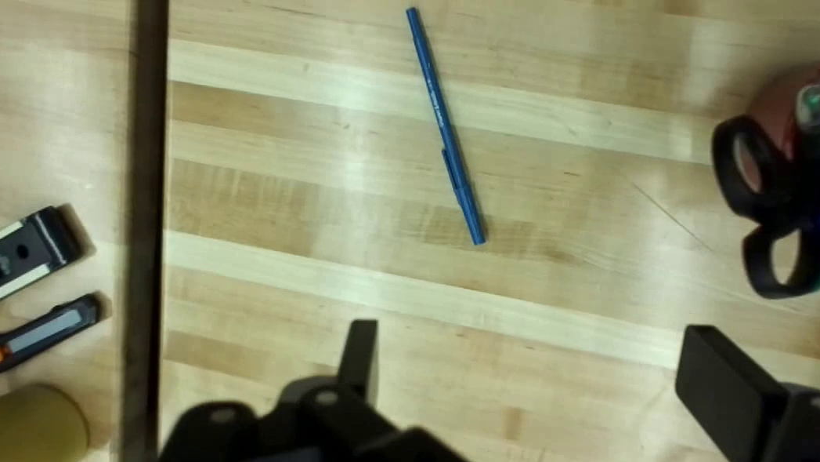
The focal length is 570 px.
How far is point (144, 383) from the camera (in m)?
0.48
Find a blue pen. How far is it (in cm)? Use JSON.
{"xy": [452, 154], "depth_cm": 36.2}
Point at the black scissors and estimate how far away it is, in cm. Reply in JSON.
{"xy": [779, 205], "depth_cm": 21.8}
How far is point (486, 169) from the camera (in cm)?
36.6
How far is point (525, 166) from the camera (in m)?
0.36
